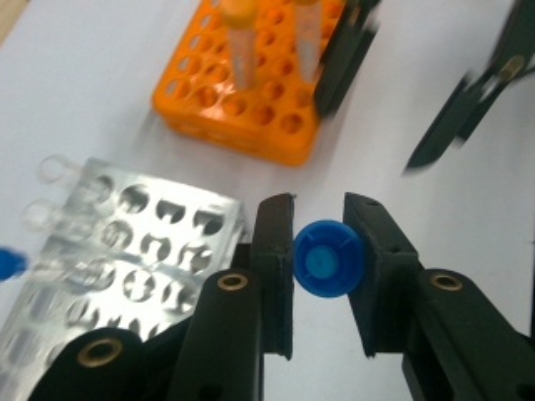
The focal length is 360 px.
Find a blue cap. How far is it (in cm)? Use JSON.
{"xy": [326, 243], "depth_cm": 8.6}
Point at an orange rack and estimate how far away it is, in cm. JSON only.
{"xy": [258, 121], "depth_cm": 27.1}
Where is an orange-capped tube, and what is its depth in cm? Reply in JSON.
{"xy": [238, 29], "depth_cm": 20.1}
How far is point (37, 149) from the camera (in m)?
0.30
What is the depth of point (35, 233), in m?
0.28
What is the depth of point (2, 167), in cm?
29.9
